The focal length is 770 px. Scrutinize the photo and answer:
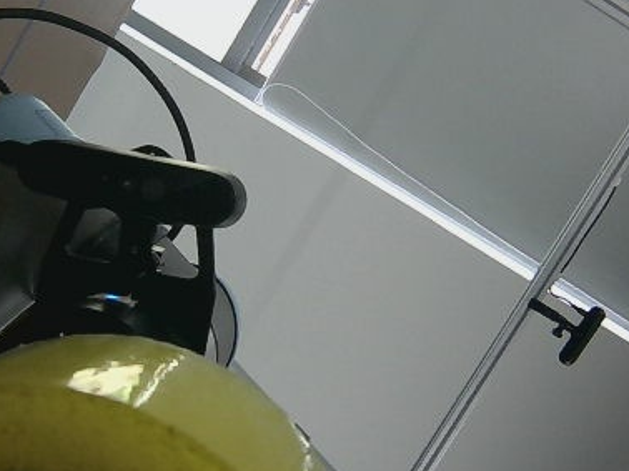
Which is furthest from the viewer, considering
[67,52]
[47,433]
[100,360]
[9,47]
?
[67,52]

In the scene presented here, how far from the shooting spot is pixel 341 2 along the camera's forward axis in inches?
100.29

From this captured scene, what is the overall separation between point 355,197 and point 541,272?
1169 mm

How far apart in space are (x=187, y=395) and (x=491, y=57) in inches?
101.21

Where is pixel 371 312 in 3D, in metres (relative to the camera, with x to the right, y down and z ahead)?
(0.195, 0.260, 2.639)

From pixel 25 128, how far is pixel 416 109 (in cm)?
228.6

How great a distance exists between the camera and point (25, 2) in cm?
95.9

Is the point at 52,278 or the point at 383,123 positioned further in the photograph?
the point at 383,123

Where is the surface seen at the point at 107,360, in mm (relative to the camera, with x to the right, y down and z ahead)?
(-44, 27, 164)

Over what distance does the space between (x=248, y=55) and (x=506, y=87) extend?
898 millimetres

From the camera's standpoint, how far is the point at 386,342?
8.707 feet

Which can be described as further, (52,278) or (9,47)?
(9,47)

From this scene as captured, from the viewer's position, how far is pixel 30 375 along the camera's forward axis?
0.480 ft

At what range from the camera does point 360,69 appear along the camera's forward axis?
258.1 centimetres

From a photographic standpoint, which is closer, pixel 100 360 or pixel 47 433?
pixel 47 433

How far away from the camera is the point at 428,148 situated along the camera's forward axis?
8.589ft

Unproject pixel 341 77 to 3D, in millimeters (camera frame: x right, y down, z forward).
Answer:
(92, -532, 2585)

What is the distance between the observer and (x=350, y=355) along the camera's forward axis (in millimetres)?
2662

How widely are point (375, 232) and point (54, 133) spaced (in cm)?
222.1

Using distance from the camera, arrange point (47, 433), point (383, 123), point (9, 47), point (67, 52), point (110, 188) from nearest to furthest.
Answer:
point (47, 433)
point (110, 188)
point (9, 47)
point (67, 52)
point (383, 123)

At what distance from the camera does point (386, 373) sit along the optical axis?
105.17 inches

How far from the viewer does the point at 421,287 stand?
2624 mm
